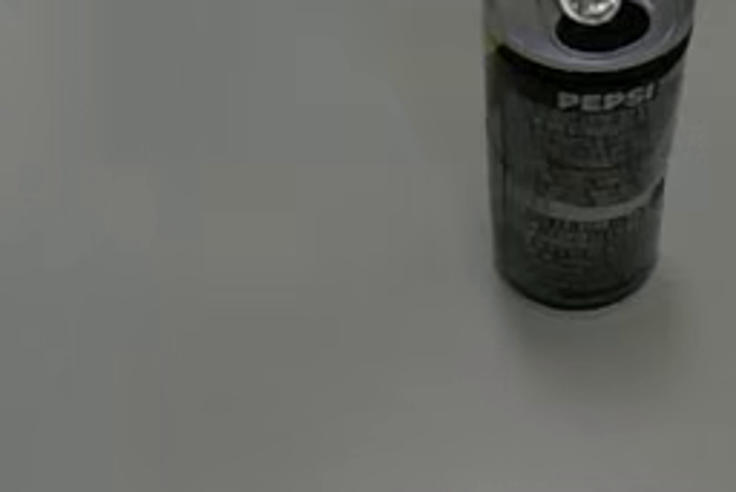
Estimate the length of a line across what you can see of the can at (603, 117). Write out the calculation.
Actual size ≈ 4.7 cm
Edges: (487, 117), (674, 117)
Size in pixels = 674 - 487 = 187 px
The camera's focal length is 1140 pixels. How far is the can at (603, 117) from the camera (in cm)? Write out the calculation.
Distance from the camera = focal length · actual size / size in pixels = 1140 · 4.7 / 187 = 28.7 cm
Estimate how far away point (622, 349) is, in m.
0.34
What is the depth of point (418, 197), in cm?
36.3
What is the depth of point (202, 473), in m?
0.31
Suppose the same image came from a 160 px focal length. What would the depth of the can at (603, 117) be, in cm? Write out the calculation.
Distance from the camera = focal length · actual size / size in pixels = 160 · 4.7 / 187 = 4.0 cm
